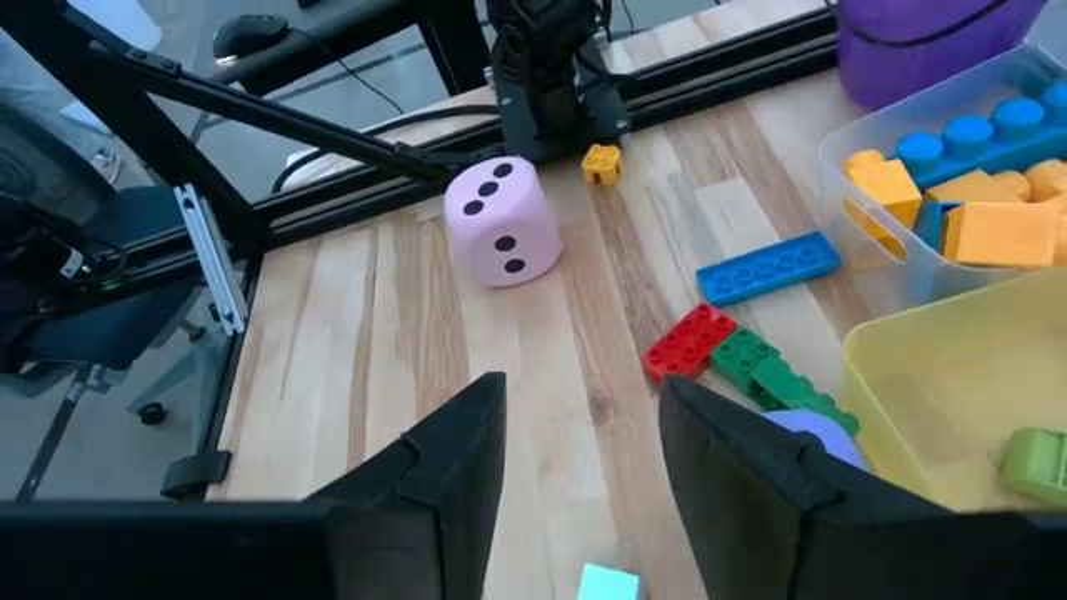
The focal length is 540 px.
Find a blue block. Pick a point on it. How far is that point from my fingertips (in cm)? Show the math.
Where the fingertips would meet: at (588, 395), depth ≈ 10.9 cm
Blue block: at (802, 257), depth ≈ 39.3 cm
Ahead = object depth − fingertip depth = 39.3 − 10.9 = 28.4 cm
Right of the fingertips ≈ 18.3 cm
Down from the fingertips ≈ -5.2 cm
Straight-line distance = √(ahead² + right² + down²) = √(28.4² + 18.3² + (-5.2)²) = 34.2 cm
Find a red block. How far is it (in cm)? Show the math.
Location: (676, 357)
Opposite edges: (654, 381), (723, 312)
Size in pixels = √((723 − 654)² + (381 − 312)²) = 98 px
True size ≈ 6.7 cm
Distance from the camera = focal length × true size / size in pixels = 540 × 6.7 / 98 = 36.9 cm
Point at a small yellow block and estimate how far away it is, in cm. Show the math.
Location: (1002, 234)
Opposite edges: (1001, 265), (1002, 203)
Size in pixels = √((1002 − 1001)² + (265 − 203)²) = 62 px
True size ≈ 3.1 cm
Distance from the camera = focal length × true size / size in pixels = 540 × 3.1 / 62 = 27.0 cm
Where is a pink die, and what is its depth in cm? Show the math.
Location: (497, 215)
Opposite edges: (477, 164), (523, 282)
Size in pixels = √((523 − 477)² + (282 − 164)²) = 127 px
True size ≈ 10.5 cm
Distance from the camera = focal length × true size / size in pixels = 540 × 10.5 / 127 = 44.6 cm
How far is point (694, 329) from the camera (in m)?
0.377
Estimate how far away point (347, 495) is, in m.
0.059
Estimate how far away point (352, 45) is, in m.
0.798
